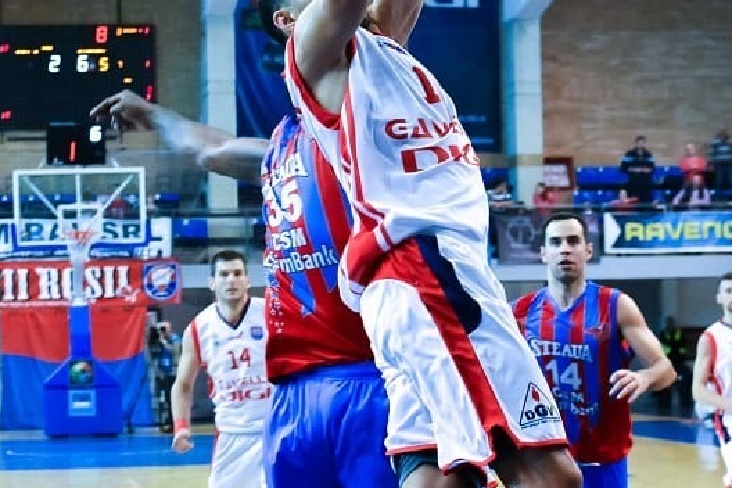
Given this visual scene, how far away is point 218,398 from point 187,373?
33cm

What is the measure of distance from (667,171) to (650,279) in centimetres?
231

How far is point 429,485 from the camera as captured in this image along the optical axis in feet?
10.7

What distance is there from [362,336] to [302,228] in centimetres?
35

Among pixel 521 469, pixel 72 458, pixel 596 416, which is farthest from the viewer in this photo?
pixel 72 458

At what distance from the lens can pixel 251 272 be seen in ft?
80.9

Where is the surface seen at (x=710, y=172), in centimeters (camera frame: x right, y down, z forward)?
(657, -136, 2688)

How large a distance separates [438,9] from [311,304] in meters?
24.0

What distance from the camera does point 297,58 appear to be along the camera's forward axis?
11.7 ft

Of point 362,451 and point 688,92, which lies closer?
point 362,451

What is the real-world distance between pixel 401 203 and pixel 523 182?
23790 millimetres

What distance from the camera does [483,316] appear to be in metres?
3.31

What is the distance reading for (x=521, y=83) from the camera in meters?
27.2

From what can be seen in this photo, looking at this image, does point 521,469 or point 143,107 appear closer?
point 521,469

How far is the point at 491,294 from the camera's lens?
3.34 m

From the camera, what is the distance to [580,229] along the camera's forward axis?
5.88 meters

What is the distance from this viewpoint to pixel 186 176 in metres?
26.0

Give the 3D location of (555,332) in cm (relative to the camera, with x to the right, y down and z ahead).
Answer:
(78, 36, 578)

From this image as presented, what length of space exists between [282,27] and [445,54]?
23.8 metres

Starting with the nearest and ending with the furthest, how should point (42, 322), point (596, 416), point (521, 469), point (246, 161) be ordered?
1. point (521, 469)
2. point (246, 161)
3. point (596, 416)
4. point (42, 322)

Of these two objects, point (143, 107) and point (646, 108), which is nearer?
point (143, 107)

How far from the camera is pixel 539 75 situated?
90.3ft

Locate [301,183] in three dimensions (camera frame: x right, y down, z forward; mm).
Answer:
(-182, -169, 4000)
